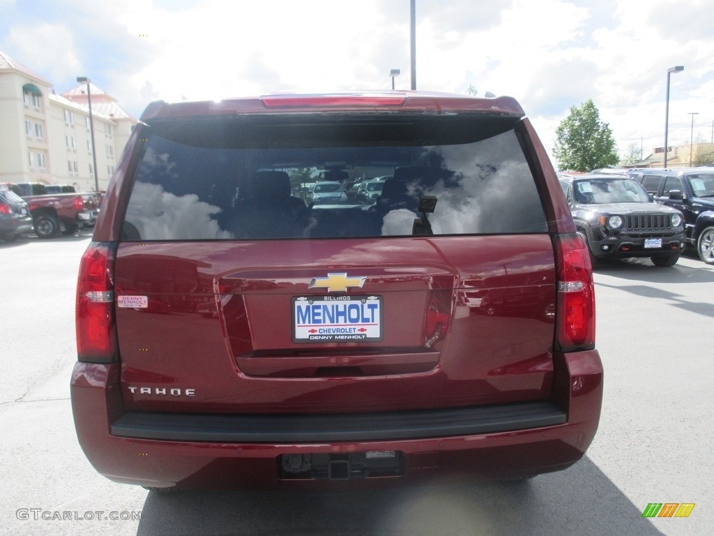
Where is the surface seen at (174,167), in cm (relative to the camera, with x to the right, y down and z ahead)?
(-76, -42, 243)

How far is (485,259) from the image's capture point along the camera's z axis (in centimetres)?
232

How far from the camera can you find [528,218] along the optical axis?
2439 millimetres

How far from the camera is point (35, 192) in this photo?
98.4ft

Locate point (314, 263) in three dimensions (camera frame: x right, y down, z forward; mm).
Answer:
(-163, -18, 2256)

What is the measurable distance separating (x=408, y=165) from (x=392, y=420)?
41.0 inches

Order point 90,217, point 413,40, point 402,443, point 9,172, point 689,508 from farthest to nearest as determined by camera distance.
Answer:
point 9,172, point 90,217, point 413,40, point 689,508, point 402,443

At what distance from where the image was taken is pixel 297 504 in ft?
10.0

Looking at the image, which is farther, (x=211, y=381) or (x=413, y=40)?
(x=413, y=40)

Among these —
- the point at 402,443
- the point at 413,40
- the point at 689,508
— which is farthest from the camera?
the point at 413,40

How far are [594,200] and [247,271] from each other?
443 inches

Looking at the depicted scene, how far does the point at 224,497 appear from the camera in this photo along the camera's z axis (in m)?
3.13

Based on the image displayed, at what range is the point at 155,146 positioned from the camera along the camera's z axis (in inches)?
96.0

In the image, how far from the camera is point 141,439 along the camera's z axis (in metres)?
2.28

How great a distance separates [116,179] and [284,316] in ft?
3.02

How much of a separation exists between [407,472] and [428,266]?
824 millimetres

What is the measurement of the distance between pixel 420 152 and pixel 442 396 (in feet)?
3.30

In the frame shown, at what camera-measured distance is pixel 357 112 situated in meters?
2.36

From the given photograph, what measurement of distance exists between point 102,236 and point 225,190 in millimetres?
530

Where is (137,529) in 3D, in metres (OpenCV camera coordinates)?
(-1.08, 1.28, 2.87)

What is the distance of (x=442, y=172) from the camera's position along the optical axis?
2436 mm

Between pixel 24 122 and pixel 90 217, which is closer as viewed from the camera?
pixel 90 217
